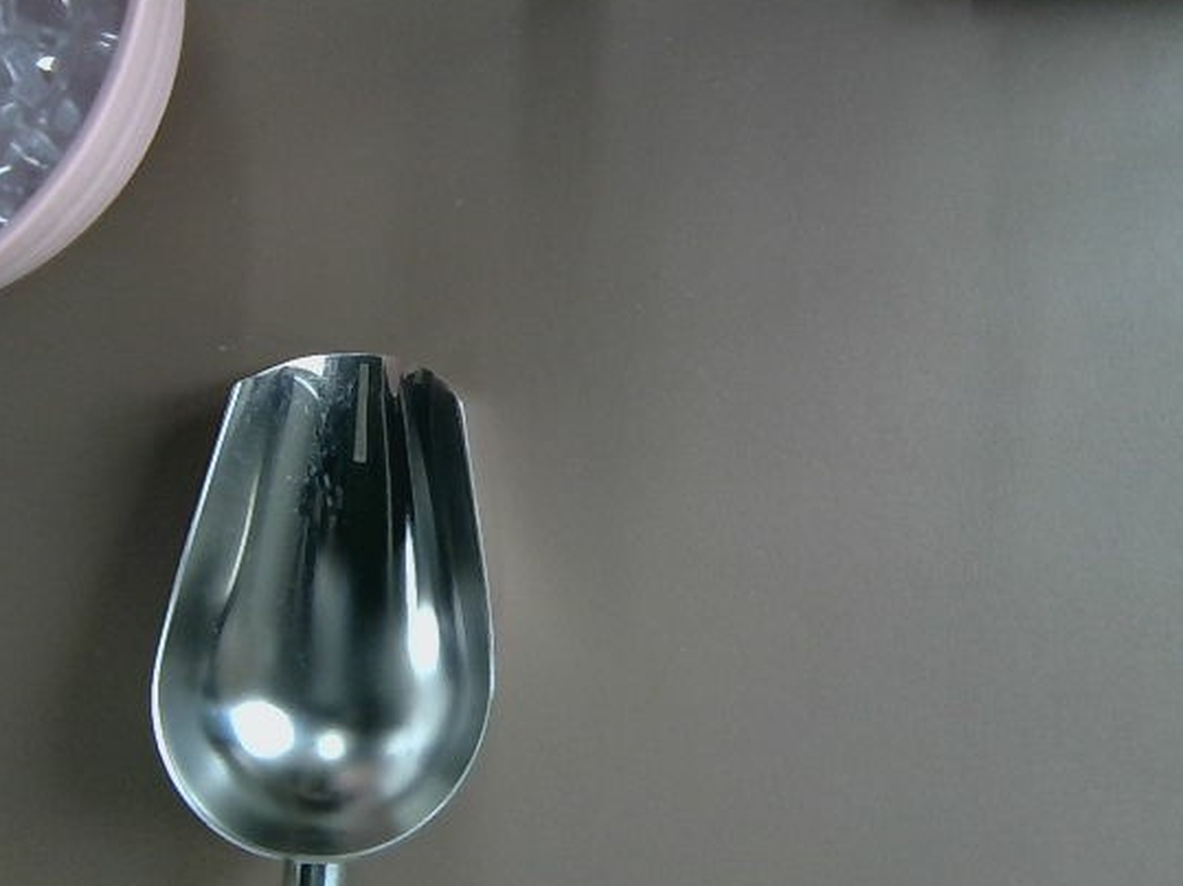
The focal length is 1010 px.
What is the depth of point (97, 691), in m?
0.334
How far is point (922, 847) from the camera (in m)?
0.334
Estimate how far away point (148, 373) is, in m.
0.330
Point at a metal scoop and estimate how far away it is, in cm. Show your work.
Position in the image: (328, 617)
Endpoints: (281, 858), (396, 373)
Size in pixels = √((396 − 281)² + (858 − 373)²) = 498 px
True size ≈ 14.7 cm
Distance = focal length × true size / size in pixels = 1010 × 14.7 / 498 = 29.8 cm
